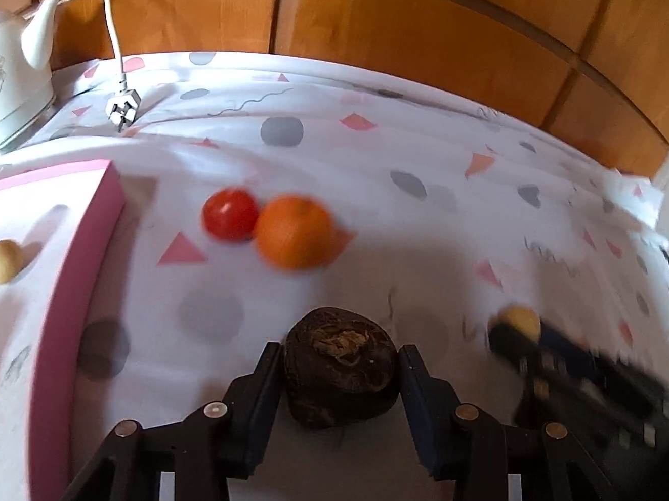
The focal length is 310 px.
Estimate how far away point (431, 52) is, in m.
0.295
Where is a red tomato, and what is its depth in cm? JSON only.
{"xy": [230, 214], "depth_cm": 14.6}
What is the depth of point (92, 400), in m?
0.091
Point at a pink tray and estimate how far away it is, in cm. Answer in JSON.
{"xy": [74, 281], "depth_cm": 9.8}
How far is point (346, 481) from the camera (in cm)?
10.2
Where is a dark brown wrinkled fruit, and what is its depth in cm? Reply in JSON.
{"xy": [339, 383], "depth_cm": 9.8}
